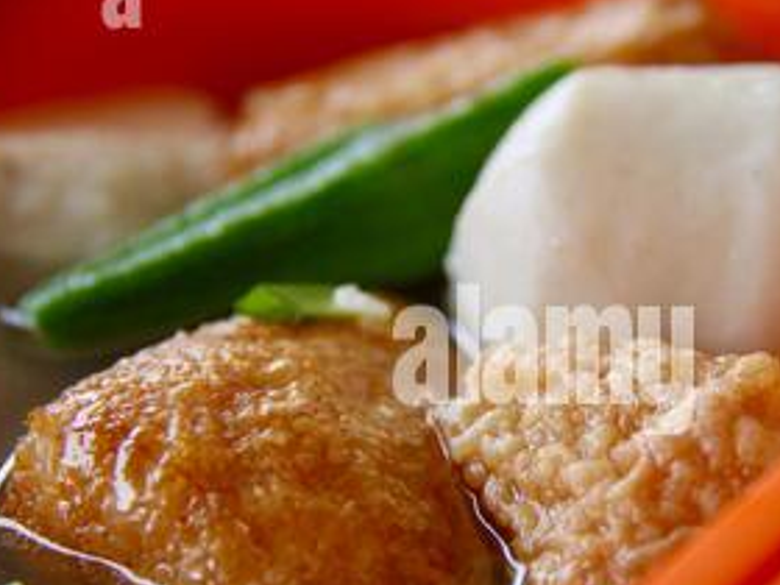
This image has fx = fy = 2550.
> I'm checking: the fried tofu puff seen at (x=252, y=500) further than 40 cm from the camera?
No
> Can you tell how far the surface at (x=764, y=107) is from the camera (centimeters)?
22.7 cm
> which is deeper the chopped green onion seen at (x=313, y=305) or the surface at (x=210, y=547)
The chopped green onion seen at (x=313, y=305)
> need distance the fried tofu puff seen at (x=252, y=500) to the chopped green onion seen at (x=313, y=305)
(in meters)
0.033 m
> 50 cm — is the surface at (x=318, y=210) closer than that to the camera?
Yes
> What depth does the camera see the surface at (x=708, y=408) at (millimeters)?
201 mm
